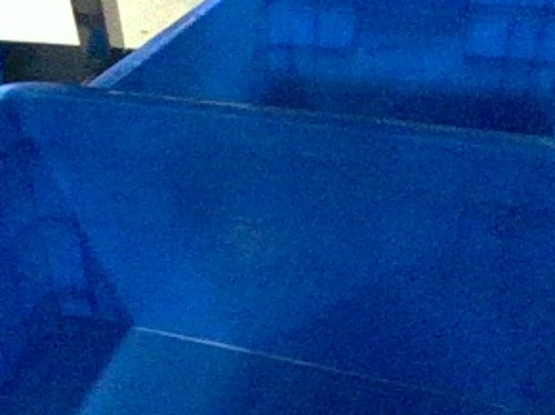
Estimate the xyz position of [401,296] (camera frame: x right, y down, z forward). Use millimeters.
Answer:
(66, 49, 420)

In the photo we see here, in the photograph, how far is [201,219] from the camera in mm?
430

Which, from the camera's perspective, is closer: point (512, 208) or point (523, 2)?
point (512, 208)

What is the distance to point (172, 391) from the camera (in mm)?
442

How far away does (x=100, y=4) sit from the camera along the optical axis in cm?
84.5

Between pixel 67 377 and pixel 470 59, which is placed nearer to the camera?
pixel 67 377

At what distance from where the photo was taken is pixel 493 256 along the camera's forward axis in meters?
0.391

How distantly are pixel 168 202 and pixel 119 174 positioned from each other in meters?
0.032

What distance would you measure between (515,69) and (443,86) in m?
0.069

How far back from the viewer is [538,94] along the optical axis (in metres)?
0.791

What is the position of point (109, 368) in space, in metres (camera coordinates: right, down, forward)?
(-0.104, 0.100, 0.456)

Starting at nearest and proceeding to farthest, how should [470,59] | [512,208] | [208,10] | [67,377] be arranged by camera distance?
[512,208] < [67,377] < [208,10] < [470,59]

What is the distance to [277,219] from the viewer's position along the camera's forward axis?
0.417 m

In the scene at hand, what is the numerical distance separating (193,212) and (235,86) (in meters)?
0.347

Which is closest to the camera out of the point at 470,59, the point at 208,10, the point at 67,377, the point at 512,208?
the point at 512,208

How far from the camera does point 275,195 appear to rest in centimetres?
41.0

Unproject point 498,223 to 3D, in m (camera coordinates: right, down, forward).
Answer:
(0.105, 0.009, 0.381)

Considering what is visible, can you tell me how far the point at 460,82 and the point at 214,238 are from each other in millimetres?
453

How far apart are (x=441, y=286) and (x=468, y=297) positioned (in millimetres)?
15

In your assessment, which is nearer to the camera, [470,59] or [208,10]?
[208,10]

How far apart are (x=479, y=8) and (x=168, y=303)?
0.474 m

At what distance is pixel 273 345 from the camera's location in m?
0.465

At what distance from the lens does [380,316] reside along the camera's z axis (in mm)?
431
